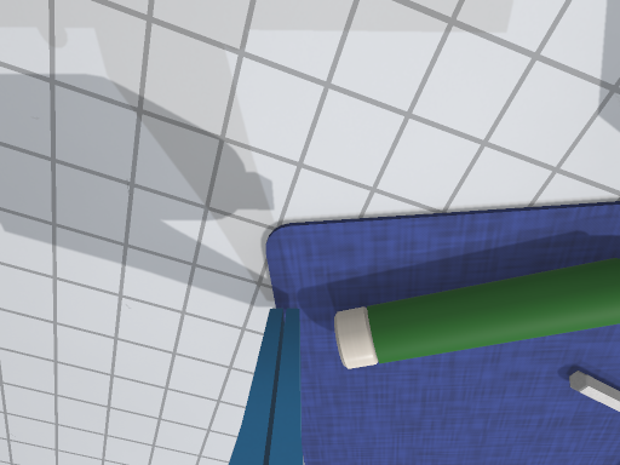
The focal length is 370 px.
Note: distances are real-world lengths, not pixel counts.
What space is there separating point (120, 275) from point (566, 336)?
14.5 cm

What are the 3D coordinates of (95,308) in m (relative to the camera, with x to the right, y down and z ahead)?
(-0.072, 0.025, 0.126)

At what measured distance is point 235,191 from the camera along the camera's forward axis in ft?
0.34

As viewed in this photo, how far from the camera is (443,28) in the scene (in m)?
0.08

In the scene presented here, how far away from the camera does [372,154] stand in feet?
0.31

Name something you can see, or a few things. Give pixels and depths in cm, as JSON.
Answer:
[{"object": "marker", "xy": [481, 315], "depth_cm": 10.0}]

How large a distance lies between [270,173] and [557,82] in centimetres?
7.1

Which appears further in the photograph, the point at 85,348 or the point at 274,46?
the point at 85,348

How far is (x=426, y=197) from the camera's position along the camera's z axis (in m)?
0.10

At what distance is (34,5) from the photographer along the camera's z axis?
0.268ft

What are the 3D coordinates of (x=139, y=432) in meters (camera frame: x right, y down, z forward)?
(-0.073, 0.086, 0.161)

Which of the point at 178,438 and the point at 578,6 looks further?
the point at 178,438

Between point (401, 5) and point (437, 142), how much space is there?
0.104ft

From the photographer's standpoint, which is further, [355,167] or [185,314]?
[185,314]

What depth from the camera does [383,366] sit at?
132 mm

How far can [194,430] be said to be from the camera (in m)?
0.16

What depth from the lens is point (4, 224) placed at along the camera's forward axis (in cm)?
11.0

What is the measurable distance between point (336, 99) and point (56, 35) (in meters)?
0.07
